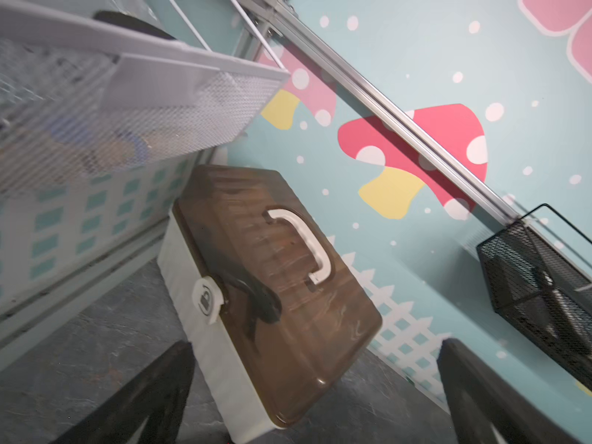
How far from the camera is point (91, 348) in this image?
359 mm

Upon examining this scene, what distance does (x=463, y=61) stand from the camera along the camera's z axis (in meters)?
0.383

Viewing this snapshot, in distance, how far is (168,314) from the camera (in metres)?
0.426

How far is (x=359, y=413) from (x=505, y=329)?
0.365 metres

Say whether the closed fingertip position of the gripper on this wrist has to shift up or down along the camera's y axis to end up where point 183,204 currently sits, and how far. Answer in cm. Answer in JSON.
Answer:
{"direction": "up", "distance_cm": 7.3}

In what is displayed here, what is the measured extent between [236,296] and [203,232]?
9.2 centimetres

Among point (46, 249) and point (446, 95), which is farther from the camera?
point (446, 95)

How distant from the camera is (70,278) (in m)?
0.390

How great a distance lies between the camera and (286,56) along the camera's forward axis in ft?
1.482

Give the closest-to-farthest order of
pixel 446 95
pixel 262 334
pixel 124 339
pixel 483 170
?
pixel 262 334, pixel 124 339, pixel 446 95, pixel 483 170

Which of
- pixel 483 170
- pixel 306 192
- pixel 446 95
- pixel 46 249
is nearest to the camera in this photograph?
pixel 46 249

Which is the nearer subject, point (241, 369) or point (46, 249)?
point (241, 369)

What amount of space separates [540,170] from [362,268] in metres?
0.381

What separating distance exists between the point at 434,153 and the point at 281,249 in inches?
12.97

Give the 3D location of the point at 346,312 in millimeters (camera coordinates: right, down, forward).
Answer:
(73, 120, 353)

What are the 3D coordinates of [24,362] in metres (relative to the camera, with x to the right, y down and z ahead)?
(-0.315, 0.153, 0.322)

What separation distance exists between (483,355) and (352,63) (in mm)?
672

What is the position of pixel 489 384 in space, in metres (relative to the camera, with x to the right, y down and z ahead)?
(0.052, 0.041, 0.063)

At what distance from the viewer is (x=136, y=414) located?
7.5 cm

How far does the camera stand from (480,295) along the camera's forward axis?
51.3cm

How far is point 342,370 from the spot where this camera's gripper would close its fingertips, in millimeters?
242

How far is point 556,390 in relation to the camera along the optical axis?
1.737 ft

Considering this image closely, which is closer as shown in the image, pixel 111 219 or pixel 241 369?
pixel 241 369

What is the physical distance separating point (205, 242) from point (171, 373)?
265 mm

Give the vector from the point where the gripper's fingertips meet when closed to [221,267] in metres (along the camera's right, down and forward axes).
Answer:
(-0.101, 0.006, 0.231)

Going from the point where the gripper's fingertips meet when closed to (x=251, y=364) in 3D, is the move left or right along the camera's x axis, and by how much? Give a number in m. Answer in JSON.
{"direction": "left", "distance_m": 0.060}

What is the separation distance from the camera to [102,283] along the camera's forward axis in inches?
16.40
